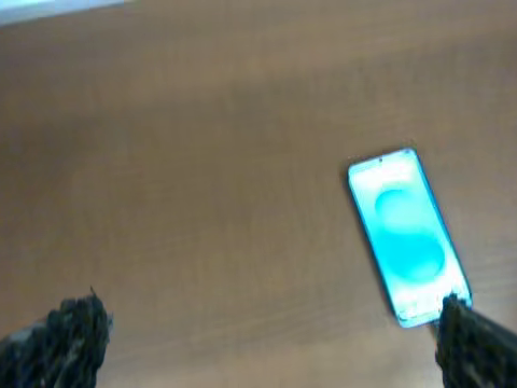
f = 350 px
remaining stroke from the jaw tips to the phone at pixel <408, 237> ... 0.22 m
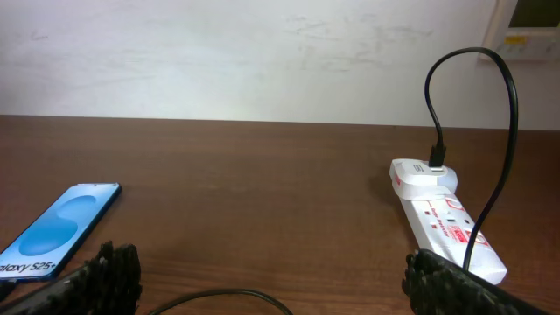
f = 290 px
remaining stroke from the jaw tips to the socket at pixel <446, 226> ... 0.18 m
